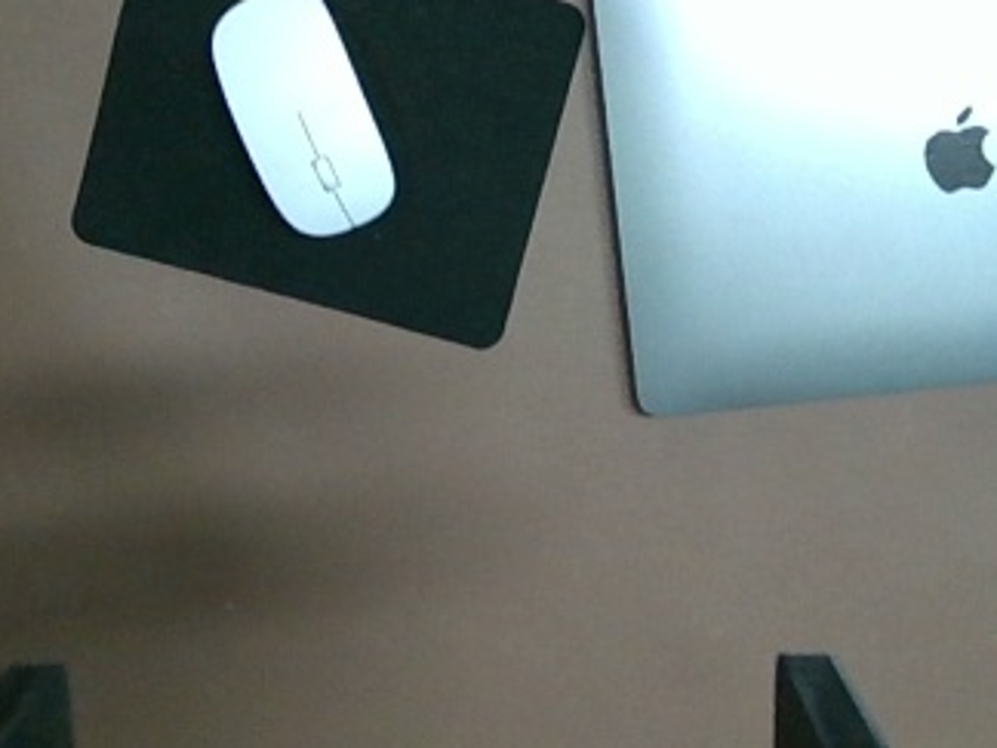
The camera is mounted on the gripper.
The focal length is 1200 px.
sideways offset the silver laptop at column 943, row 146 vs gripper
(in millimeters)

right by 202

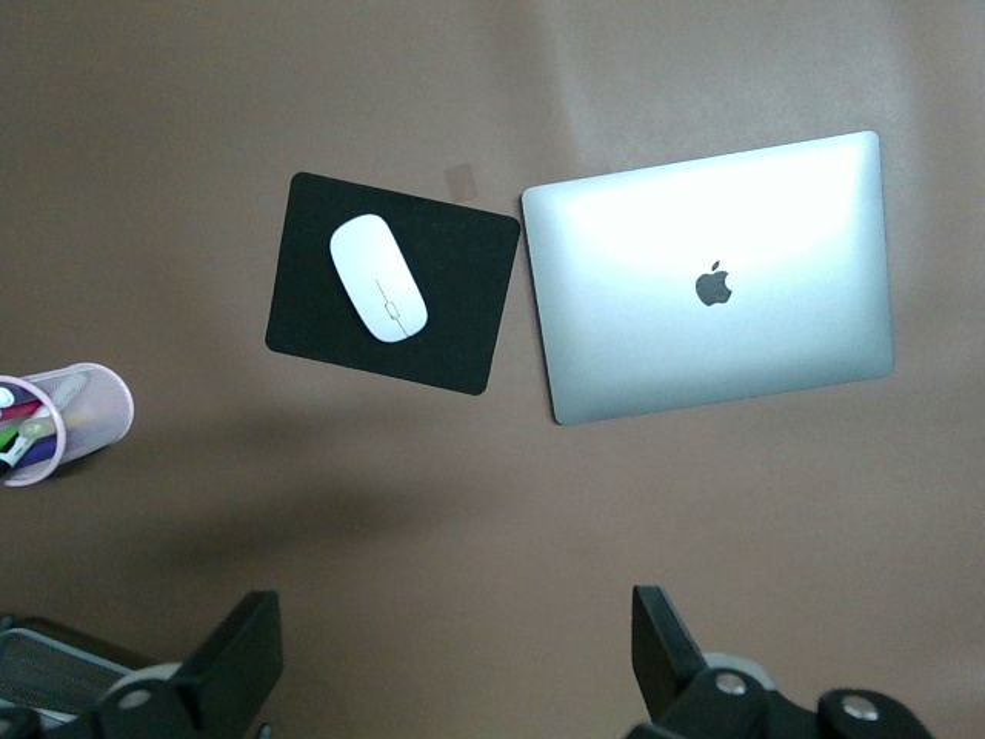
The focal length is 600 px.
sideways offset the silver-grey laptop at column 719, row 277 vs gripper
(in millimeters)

right by 201

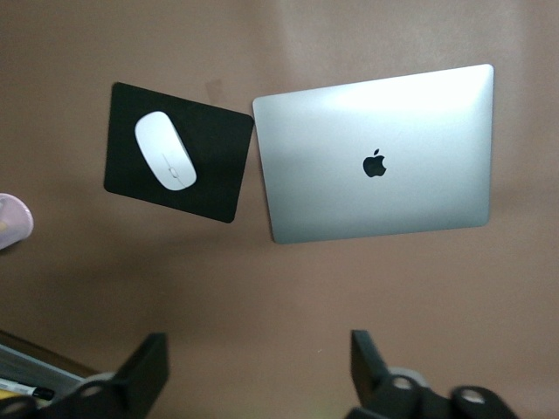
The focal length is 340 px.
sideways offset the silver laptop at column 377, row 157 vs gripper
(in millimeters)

right by 138

